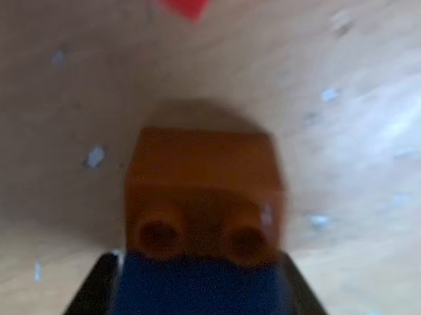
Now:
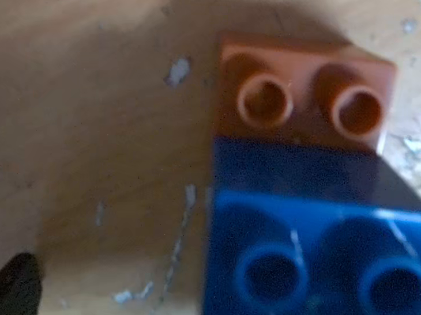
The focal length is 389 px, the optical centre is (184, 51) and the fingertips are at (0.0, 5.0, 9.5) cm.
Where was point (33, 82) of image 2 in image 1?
out of view
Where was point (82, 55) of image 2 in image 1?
[4, 143]
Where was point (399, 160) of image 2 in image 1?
[305, 232]
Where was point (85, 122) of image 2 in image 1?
[15, 198]
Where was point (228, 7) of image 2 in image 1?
[138, 101]
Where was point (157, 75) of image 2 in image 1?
[75, 160]
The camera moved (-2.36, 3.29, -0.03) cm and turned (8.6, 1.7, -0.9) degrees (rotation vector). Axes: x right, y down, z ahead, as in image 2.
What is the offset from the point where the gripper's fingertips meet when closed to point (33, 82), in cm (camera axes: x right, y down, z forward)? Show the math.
Same point in image 1: out of view, so can't triangulate
Depth ≈ 9.0 cm
Right of the camera = (x − centre x) × depth / focal length = (33 − 184) × 9.0 / 389 = -3.5 cm
Down from the camera = (y − centre y) × depth / focal length = (82 − 51) × 9.0 / 389 = 0.7 cm
From the fingertips = (right, down, depth) − fingertips = (-3.5, 0.7, 9.0) − (0.0, 5.0, 9.5) = (-3.5, -4.3, -0.5) cm
If I closed now, would that point be between the fingertips? no
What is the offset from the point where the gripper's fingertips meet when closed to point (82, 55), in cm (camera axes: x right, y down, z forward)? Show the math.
Same point in image 1: (4, 143)
Lens distortion: small
With the camera's turn undone = (4, 143) rotated by (-8.6, -1.7, 0.9) degrees = (-21, 206)
Disparity in y = 206 − 55 = 151 px
Pixels from centre = 206 − 51 = 155 px
Depth = (focal length × move down − pixels from centre × move ahead) / disparity = (389 × 3.29 − 155 × (-0.03)) / 151 = (1279.81 − (-4.65)) / 151 = 1284.46 / 151 = 8.5 cm
Right of the camera = (x − centre x) × depth / focal length = (82 − 184) × 8.5 / 389 = -2.2 cm
Down from the camera = (y − centre y) × depth / focal length = (55 − 51) × 8.5 / 389 = 0.1 cm
From the fingertips = (right, down, depth) − fingertips = (-2.2, 0.1, 8.5) − (0.0, 5.0, 9.5) = (-2.2, -4.9, -1.0) cm
If I closed now, would that point be between the fingertips? no
